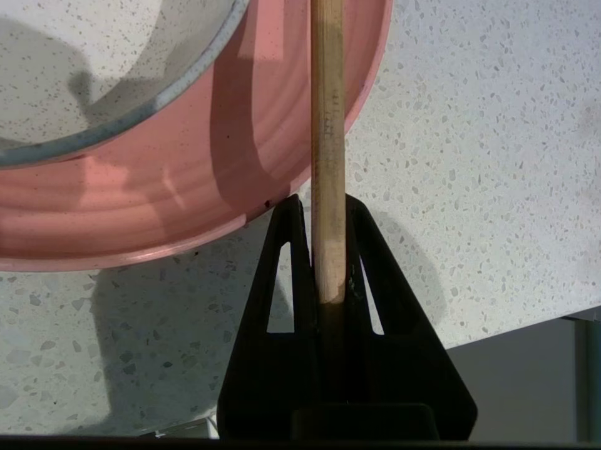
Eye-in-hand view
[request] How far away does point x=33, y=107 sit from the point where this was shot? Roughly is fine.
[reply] I'd say 12 cm.
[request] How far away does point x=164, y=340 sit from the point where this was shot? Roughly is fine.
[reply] I'd say 13 cm.
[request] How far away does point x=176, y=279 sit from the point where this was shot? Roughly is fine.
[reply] I'd say 14 cm.
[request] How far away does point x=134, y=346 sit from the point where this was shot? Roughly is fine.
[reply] I'd say 13 cm.
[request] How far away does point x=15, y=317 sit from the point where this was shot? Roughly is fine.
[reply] I'd say 11 cm.
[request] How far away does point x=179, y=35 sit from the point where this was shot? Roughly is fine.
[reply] I'd say 14 cm.
